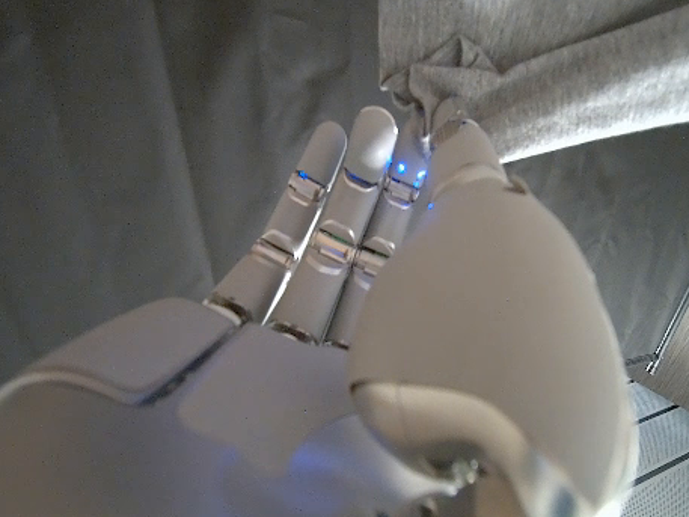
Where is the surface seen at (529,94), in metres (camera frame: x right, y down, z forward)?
(0.069, -0.056, 0.119)

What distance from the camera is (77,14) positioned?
352 millimetres

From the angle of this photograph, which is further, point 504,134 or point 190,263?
point 190,263

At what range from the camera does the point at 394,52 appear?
135mm

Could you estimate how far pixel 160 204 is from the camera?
0.433 meters

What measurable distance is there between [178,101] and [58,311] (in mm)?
288

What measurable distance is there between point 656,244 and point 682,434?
1452 mm

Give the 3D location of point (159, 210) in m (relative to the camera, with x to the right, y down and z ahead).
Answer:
(-0.226, -0.055, 0.435)

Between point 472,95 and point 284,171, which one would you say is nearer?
point 472,95

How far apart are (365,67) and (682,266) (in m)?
0.953

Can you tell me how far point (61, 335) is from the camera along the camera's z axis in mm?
464

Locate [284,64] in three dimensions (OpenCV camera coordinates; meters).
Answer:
(-0.070, -0.214, 0.409)

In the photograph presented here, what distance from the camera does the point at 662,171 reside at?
0.645 meters

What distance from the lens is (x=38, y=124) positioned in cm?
37.8

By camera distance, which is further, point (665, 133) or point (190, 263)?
point (665, 133)

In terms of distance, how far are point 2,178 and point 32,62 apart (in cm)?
11.8

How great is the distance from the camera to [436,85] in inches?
4.92

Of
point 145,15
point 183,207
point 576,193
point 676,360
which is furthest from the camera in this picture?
point 676,360

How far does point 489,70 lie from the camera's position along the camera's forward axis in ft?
0.407

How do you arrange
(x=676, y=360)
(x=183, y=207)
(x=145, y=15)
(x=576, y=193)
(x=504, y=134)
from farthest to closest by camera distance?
(x=676, y=360)
(x=576, y=193)
(x=183, y=207)
(x=145, y=15)
(x=504, y=134)

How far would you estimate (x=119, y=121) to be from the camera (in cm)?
39.2

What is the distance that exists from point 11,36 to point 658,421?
245.4 cm

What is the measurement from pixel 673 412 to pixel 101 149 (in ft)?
8.074
